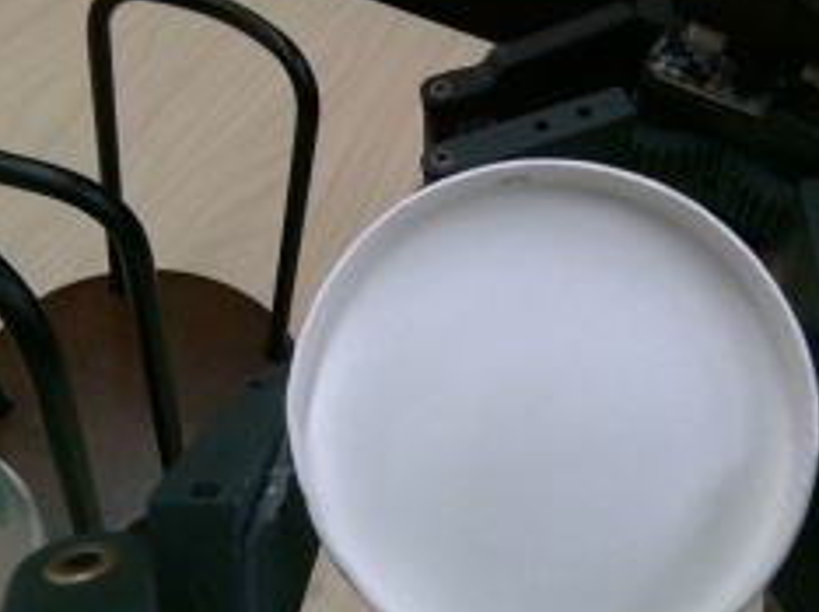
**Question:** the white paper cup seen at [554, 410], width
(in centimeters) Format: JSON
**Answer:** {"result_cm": 5.4}

